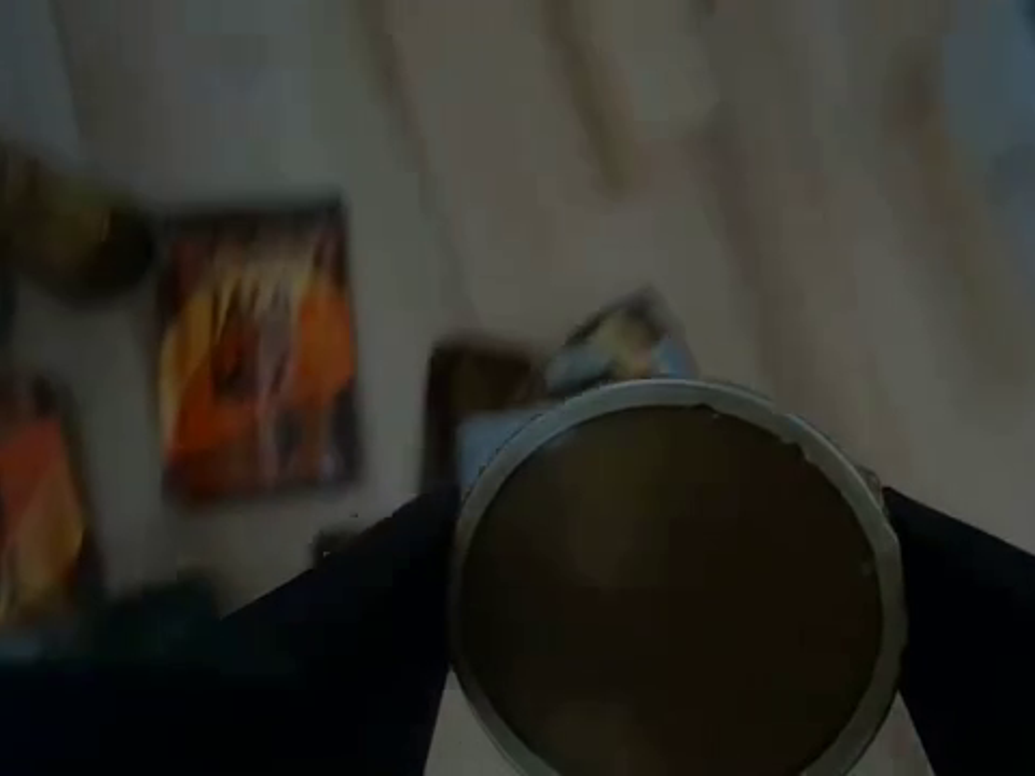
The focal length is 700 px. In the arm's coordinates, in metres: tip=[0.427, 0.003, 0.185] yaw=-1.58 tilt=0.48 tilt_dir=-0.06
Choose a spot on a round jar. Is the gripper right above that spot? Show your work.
Round jar: pixel (669, 580)
Going straight down, the gripper lands at: (670, 509)
Offset right in the picture ≈ -0.003 m
Offset up in the picture ≈ -0.009 m
Picture right, in the arm's axes = (cos(yaw), sin(yaw)) = (cos(-1.58), sin(-1.58)) = (-0.009, -1.000)
Picture up, in the arm's axes = (-sin(yaw), cos(yaw)) = (1.000, -0.009)
Move = offset right × picture right + offset up × picture up = -0.003 × (-0.009, -1.000) + (-0.009) × (1.000, -0.009) = (-0.009, 0.003) m
New position = tip + move = (0.427, 0.003) + (-0.009, 0.003) = (0.418, 0.006) m
Distance to move = √((-0.009)² + 0.003²) = 0.009 m
Lined up (within 0.02 m)? 0.009 < 0.02, so yes
